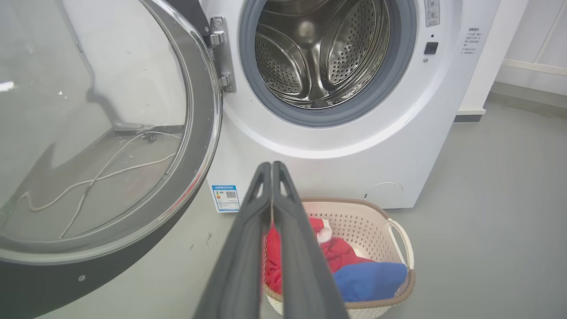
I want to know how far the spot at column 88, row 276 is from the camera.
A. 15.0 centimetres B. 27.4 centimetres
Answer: B
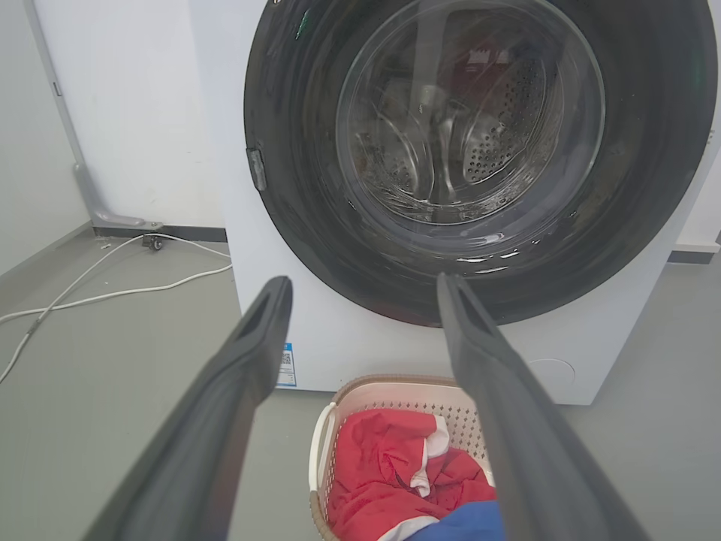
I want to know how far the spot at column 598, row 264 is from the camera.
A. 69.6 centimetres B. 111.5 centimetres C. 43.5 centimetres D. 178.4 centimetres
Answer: C
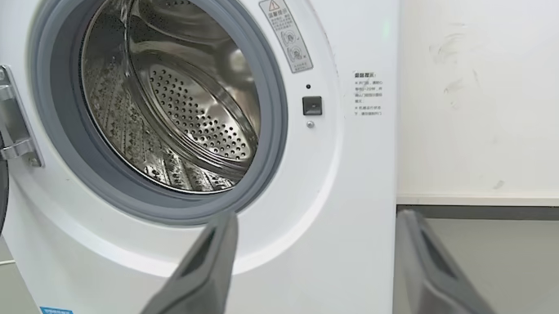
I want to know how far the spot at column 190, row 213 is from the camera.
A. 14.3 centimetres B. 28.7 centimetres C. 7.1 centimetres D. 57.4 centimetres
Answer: D
